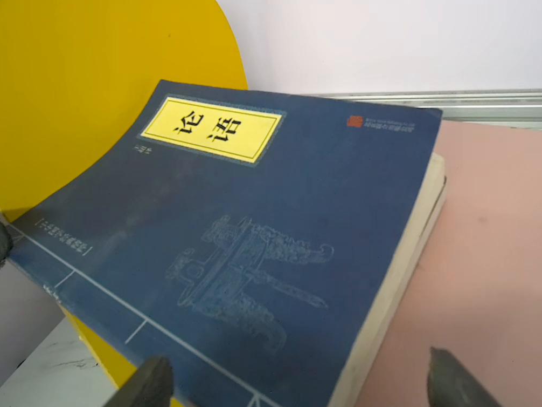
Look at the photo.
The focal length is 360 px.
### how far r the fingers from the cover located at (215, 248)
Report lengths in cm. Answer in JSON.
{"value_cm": 6.0}

